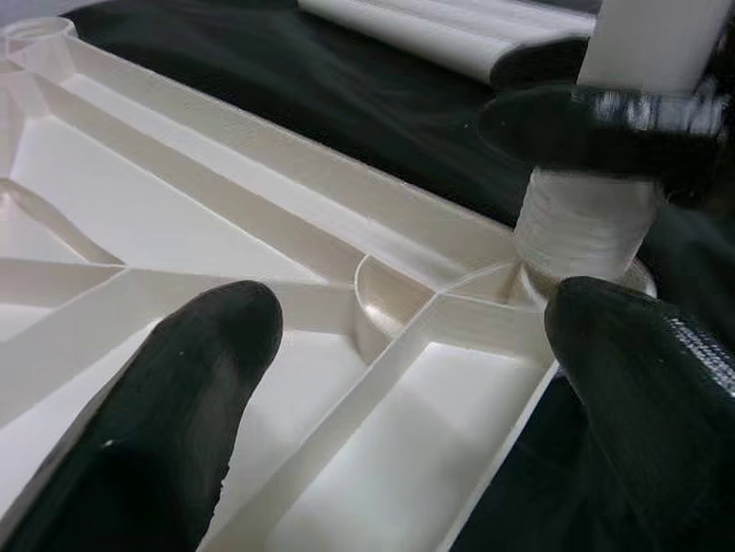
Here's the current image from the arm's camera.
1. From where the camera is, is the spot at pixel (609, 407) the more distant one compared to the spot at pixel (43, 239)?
no
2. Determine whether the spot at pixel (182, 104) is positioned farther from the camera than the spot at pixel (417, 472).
yes
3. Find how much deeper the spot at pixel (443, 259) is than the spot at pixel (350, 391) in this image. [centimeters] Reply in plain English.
Around 8 centimeters, I think.
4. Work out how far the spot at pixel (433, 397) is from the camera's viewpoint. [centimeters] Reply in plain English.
18 centimeters from the camera.
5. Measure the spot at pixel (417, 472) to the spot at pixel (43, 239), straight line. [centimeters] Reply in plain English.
approx 24 centimeters
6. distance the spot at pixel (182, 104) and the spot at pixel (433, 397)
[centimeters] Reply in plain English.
roughly 28 centimeters
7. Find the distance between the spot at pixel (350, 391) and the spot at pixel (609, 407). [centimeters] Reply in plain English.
That's roughly 10 centimeters.
